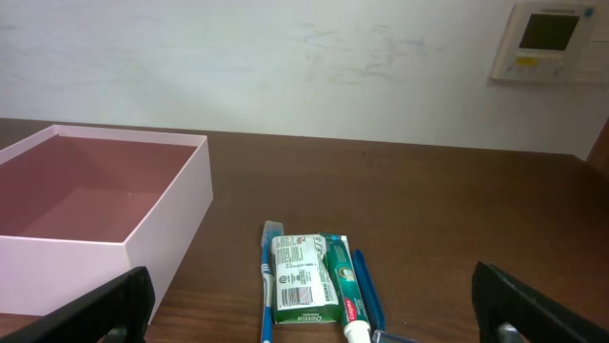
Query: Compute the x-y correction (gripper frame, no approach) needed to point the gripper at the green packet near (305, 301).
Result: Right: 0.003 m, then down: 0.132 m.
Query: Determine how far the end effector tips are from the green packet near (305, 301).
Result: Roughly 0.174 m.
